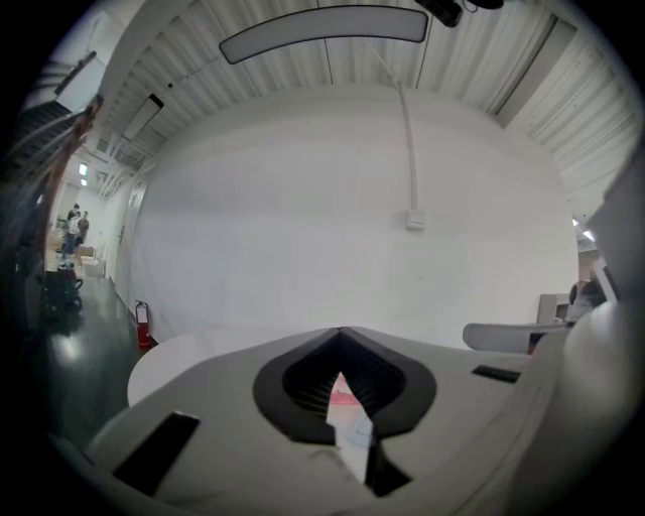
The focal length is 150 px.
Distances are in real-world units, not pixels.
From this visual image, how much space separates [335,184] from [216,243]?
76.3 centimetres

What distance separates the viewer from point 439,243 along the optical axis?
0.63 meters

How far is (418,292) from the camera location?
0.61 m

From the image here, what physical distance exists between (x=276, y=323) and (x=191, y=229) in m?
0.87

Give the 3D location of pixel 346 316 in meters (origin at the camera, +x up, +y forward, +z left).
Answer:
(-0.278, 0.641, -0.074)

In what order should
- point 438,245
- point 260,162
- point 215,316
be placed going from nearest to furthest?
point 438,245
point 215,316
point 260,162

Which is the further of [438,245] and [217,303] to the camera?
[217,303]

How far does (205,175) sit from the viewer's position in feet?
2.95

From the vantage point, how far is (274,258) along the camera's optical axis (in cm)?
72.2

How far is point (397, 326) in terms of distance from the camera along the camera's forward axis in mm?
605

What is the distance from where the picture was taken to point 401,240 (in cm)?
66.1

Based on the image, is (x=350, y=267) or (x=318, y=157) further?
(x=318, y=157)

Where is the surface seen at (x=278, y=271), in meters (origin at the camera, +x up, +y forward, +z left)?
(-0.084, 0.708, 0.246)

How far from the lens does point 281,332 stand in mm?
654

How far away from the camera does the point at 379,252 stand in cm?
66.7

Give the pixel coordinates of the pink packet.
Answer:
(343, 394)

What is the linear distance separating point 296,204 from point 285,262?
0.31 meters

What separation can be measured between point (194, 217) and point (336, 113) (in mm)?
1229
